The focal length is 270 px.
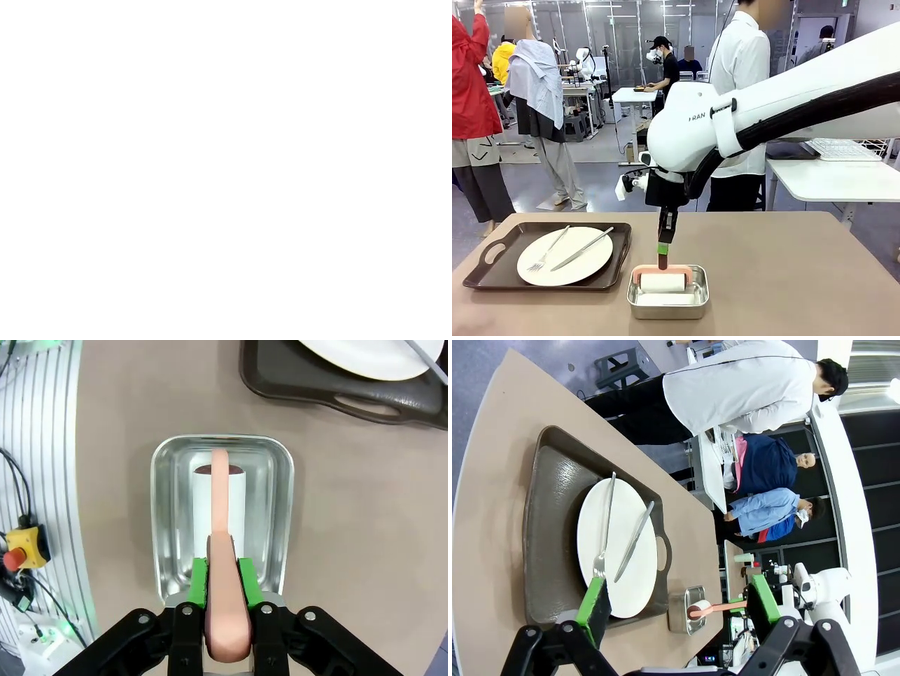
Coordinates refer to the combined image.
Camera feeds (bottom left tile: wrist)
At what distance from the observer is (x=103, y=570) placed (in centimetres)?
32.9

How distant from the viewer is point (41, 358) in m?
0.399

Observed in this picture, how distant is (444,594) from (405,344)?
0.371 meters

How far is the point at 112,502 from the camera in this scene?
1.008 ft

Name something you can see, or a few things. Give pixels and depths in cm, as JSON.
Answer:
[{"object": "shiny rectangular steel pan", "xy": [277, 520], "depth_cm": 26.9}]

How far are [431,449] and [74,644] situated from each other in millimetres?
785

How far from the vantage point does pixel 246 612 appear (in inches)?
4.22

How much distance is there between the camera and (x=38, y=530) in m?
0.460

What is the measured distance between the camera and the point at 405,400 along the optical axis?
262 mm

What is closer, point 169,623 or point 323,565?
point 169,623

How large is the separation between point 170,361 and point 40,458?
1.165 feet

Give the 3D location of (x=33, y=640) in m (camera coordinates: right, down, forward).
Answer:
(-0.470, 0.323, 0.494)

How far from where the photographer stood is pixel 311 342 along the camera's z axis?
235 millimetres

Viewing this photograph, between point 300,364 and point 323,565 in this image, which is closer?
point 300,364

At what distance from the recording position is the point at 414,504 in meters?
0.290

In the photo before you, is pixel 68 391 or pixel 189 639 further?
pixel 68 391

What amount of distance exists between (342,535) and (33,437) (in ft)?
1.848

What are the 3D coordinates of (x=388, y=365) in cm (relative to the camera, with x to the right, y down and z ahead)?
(18.2, -15.9, 23.5)
